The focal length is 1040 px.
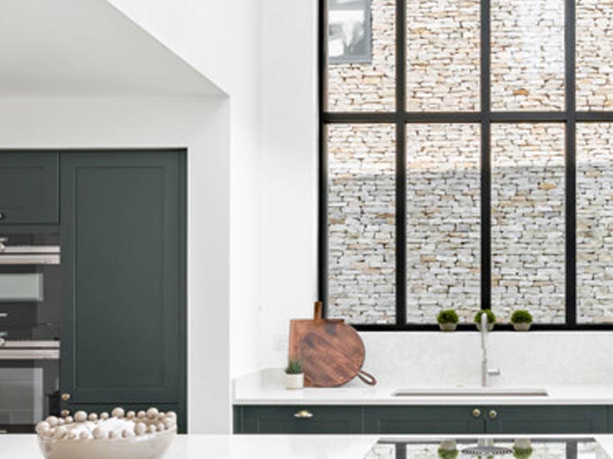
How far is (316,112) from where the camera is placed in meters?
5.91

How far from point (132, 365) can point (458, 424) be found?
158cm

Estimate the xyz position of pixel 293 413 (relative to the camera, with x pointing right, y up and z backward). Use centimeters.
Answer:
(-6, -89, -497)

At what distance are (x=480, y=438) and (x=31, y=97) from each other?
2.63 metres

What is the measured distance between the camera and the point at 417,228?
19.5ft

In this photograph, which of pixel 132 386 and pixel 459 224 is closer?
pixel 132 386

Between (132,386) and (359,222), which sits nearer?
(132,386)

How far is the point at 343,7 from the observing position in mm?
6064

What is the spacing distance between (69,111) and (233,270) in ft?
3.49

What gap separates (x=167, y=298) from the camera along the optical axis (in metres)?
4.83

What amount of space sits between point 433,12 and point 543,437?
3.13m

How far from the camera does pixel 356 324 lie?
5.87 meters

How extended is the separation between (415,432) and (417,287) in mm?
1099

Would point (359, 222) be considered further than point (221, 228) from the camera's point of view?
Yes

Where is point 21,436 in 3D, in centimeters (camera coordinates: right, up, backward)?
(-107, -78, -384)

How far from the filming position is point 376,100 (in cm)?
602

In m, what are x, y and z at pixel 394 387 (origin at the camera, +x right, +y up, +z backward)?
(0.48, -0.87, -5.67)

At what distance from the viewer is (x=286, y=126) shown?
19.3 feet

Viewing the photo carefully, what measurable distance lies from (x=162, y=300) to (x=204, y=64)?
1.12 m

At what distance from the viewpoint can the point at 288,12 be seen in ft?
19.5

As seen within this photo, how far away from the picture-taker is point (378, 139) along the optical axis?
5999 mm
